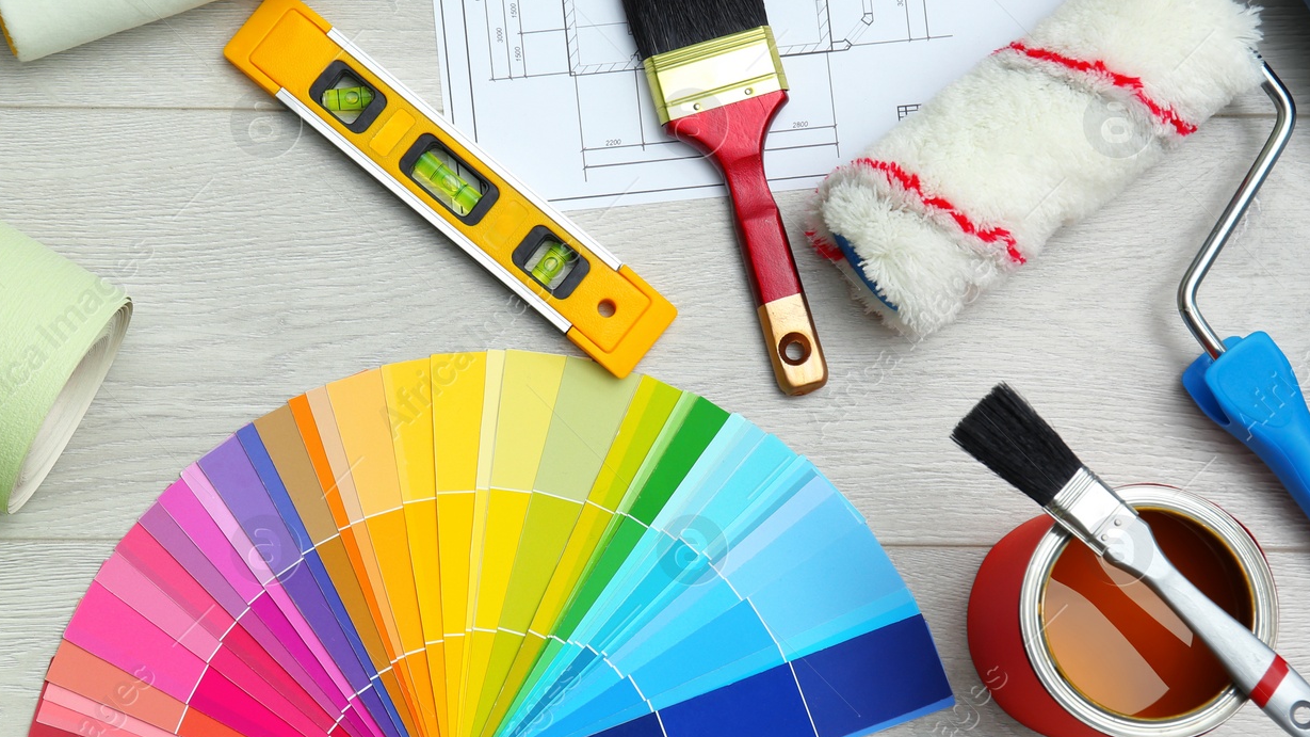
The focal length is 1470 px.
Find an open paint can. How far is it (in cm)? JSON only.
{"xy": [1116, 624], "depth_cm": 58.3}
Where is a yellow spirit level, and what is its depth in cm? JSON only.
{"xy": [451, 182], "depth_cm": 65.4}
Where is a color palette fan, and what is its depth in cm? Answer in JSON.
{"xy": [475, 619], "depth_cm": 63.9}
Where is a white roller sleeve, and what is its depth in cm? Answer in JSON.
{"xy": [1036, 135], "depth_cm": 61.5}
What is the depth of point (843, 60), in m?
0.669
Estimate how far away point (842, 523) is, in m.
0.648
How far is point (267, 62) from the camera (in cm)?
65.6
